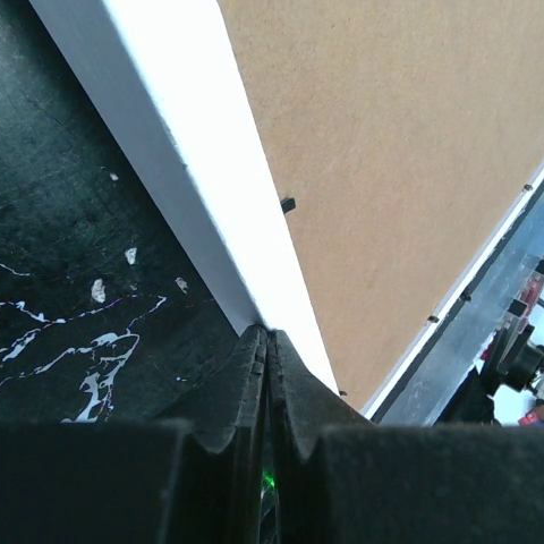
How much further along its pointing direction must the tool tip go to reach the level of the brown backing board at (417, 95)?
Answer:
6.7 centimetres
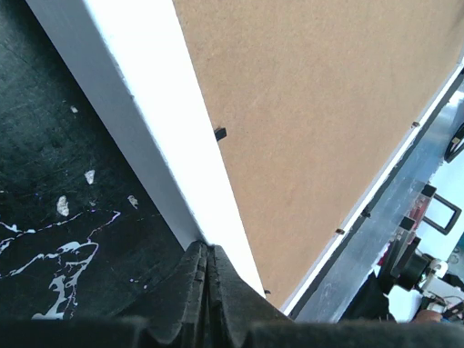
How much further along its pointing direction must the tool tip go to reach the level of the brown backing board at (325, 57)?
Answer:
6.9 centimetres
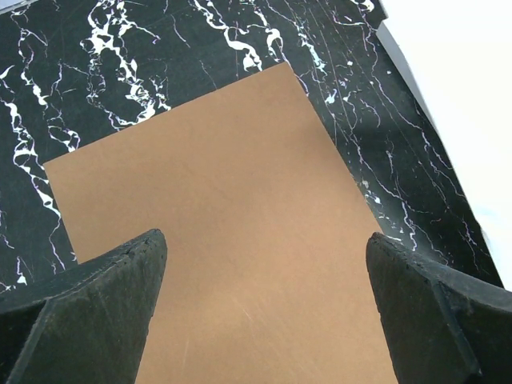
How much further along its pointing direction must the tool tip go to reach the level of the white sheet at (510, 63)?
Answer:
31.6 centimetres
